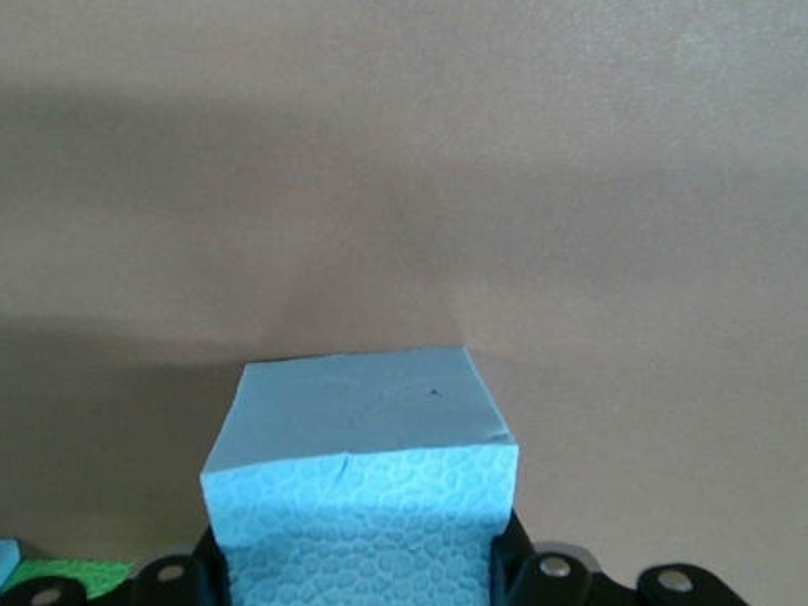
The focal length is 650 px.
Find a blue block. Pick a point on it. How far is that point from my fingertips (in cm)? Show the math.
Where the fingertips would meet: at (369, 506), depth ~ 16.4 cm
Blue block: at (359, 478), depth ~ 11.9 cm
Ahead = object depth - fingertip depth = 11.9 - 16.4 = -4.5 cm
Right of the fingertips ~ 0.1 cm
Down from the fingertips ~ -2.2 cm
Straight-line distance = sqrt(ahead**2 + right**2 + down**2) = sqrt((-4.5)**2 + 0.1**2 + (-2.2)**2) = 5.0 cm
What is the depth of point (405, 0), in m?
0.151
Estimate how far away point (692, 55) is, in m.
0.160
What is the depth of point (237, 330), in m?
0.172
